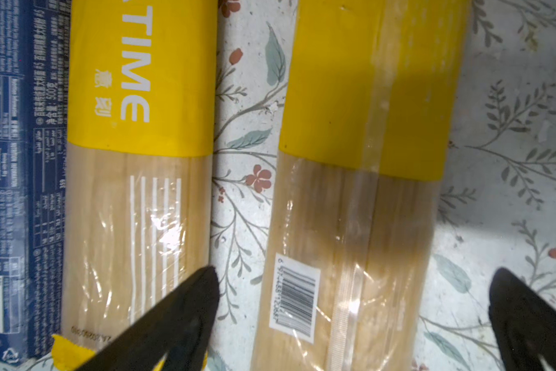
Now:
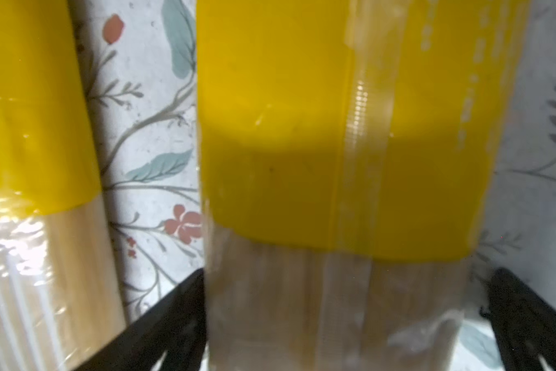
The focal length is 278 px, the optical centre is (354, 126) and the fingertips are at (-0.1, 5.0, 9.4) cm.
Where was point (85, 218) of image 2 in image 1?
[205, 166]
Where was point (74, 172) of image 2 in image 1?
[206, 135]
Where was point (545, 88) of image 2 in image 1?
[482, 96]
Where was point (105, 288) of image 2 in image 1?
[204, 219]
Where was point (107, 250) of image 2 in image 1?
[209, 193]
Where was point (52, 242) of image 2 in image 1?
[188, 176]
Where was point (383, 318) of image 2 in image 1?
[384, 215]
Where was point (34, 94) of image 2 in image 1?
[199, 86]
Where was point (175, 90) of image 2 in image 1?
[266, 92]
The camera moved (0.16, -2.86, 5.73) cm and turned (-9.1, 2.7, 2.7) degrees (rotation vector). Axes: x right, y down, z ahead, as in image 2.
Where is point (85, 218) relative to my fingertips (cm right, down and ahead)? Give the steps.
In image 1: (205, 166)
Lens distortion: small
With the camera's turn undone = (205, 166) rotated by (9.1, -2.7, -2.7) degrees = (191, 129)
Disparity in x = 191 − 85 = 106 px
Pixels from centre = 191 − 354 = -163 px
Depth = (focal length × move right − pixels from centre × move ahead) ÷ disparity = (278 × 0.16 − (-163) × 5.73) ÷ 106 = (44.48 − (-933.99)) ÷ 106 = 978.47 ÷ 106 = 9.2 cm
Right of the camera ≈ -9.0 cm
Down from the camera ≈ 2.9 cm
Offset = (right, down, depth) − fingertips = (-9.0, 2.9, 9.2) − (-0.1, 5.0, 9.4) = (-8.9, -2.1, -0.2) cm
Between the fingers? no
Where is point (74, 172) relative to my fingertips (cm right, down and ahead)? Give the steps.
In image 1: (206, 135)
Lens distortion: small
With the camera's turn undone = (206, 135) rotated by (9.1, -2.7, -2.7) degrees = (187, 98)
Disparity in x = 187 − 74 = 113 px
Pixels from centre = 187 − 354 = -167 px
Depth = (focal length × move right − pixels from centre × move ahead) ÷ disparity = (278 × 0.16 − (-167) × 5.73) ÷ 113 = (44.48 − (-956.91)) ÷ 113 = 1001.39 ÷ 113 = 8.9 cm
Right of the camera = (x − centre x) × depth ÷ focal length = (74 − 354) × 8.9 ÷ 278 = -9.0 cm
Down from the camera = (y − centre y) × depth ÷ focal length = (172 − 126) × 8.9 ÷ 278 = 1.5 cm
Offset = (right, down, depth) − fingertips = (-9.0, 1.5, 8.9) − (-0.1, 5.0, 9.4) = (-8.9, -3.5, -0.5) cm
Between the fingers? no
